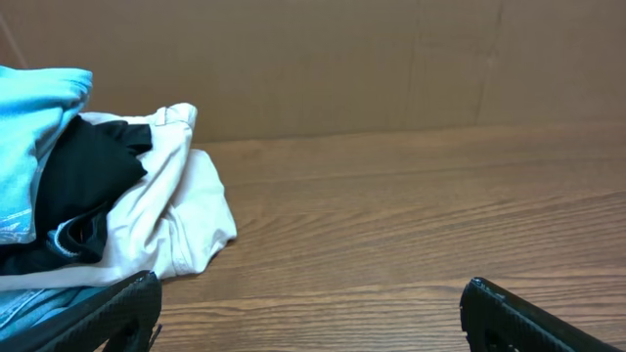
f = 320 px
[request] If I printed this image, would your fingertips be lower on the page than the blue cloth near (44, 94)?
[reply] yes
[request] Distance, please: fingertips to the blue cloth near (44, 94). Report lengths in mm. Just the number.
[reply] 359
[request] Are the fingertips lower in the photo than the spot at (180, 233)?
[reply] yes
